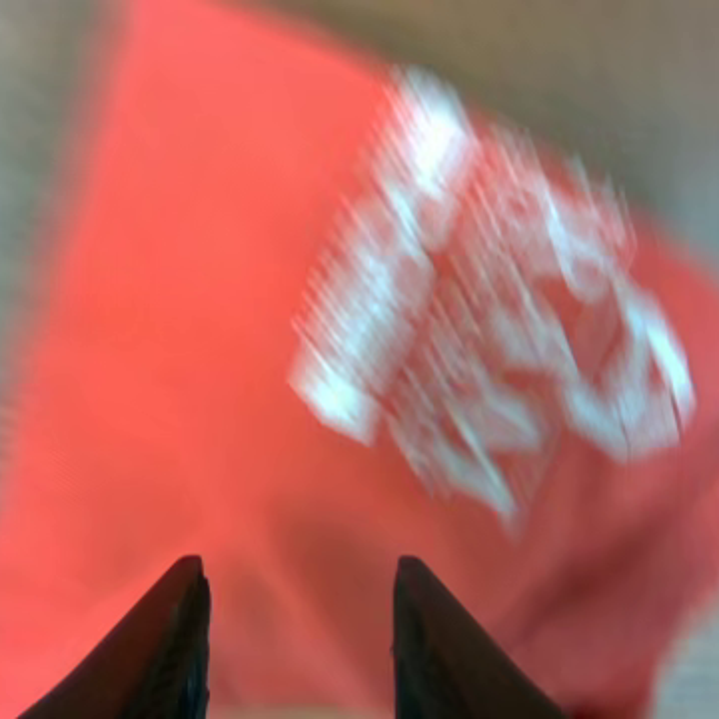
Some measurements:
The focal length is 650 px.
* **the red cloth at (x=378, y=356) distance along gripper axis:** 110 millimetres.
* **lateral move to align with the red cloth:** 23 millimetres right.
